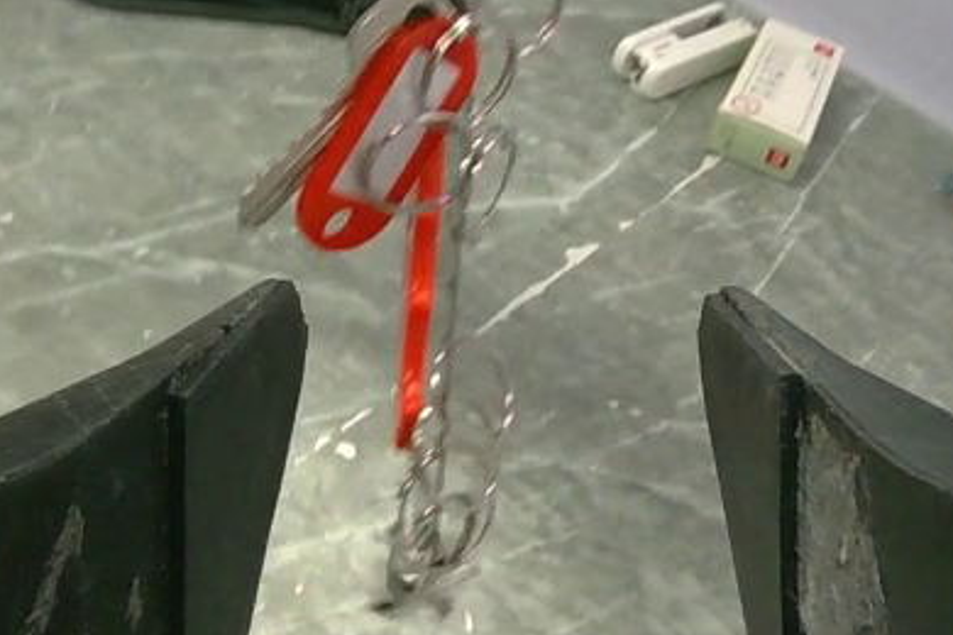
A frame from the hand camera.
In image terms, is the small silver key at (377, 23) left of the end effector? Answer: Yes
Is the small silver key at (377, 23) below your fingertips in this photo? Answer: No
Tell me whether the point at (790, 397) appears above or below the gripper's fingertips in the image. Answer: Below
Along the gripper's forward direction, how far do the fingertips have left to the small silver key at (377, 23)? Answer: 0.047 metres
